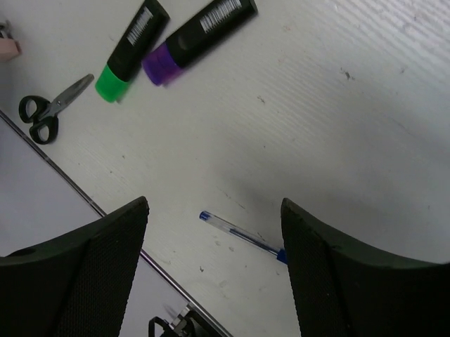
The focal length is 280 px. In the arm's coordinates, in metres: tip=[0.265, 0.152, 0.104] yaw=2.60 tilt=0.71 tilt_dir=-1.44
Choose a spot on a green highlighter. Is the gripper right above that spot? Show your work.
Green highlighter: at (149, 22)
Spot straight below the gripper: (271, 159)
Gap right in the image ≈ -0.106 m
Gap up in the image ≈ 0.105 m
Image right, in the arm's axes = (cos(yaw), sin(yaw)) = (cos(2.60), sin(2.60)) = (-0.857, 0.516)
Image up, in the arm's axes = (-sin(yaw), cos(yaw)) = (-0.516, -0.857)
Move = gap right × image right + gap up × image up = -0.106 × (-0.857, 0.516) + 0.105 × (-0.516, -0.857) = (0.037, -0.145) m
Target = tip + move = (0.265, 0.152) + (0.037, -0.145) = (0.302, 0.007) m
Distance to move = √(0.037² + (-0.145)²) = 0.150 m
Lined up (within 0.02 m)? 0.150 ≥ 0.02, so no
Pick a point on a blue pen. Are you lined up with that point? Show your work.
Blue pen: at (216, 221)
Spot straight below the gripper: (271, 159)
Gap right in the image ≈ -0.053 m
Gap up in the image ≈ -0.074 m
Image right, in the arm's axes = (cos(yaw), sin(yaw)) = (cos(2.60), sin(2.60)) = (-0.857, 0.516)
Image up, in the arm's axes = (-sin(yaw), cos(yaw)) = (-0.516, -0.857)
Move = gap right × image right + gap up × image up = -0.053 × (-0.857, 0.516) + (-0.074) × (-0.516, -0.857) = (0.084, 0.036) m
Target = tip + move = (0.265, 0.152) + (0.084, 0.036) = (0.349, 0.188) m
Distance to move = √(0.084² + 0.036²) = 0.091 m
Lined up (within 0.02 m)? 0.091 ≥ 0.02, so no
